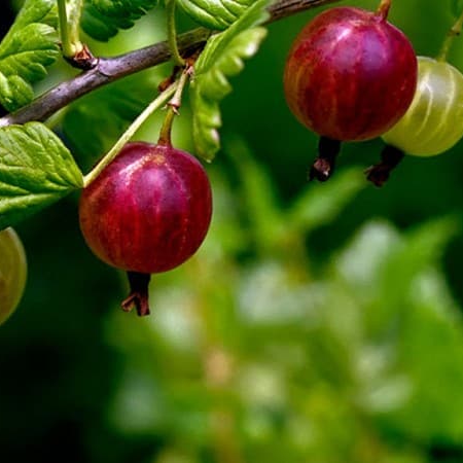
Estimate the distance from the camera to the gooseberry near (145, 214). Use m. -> 0.228 m
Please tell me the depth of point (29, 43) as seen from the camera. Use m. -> 0.241 m
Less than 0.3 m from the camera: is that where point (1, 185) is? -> Yes
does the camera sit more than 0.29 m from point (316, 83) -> No
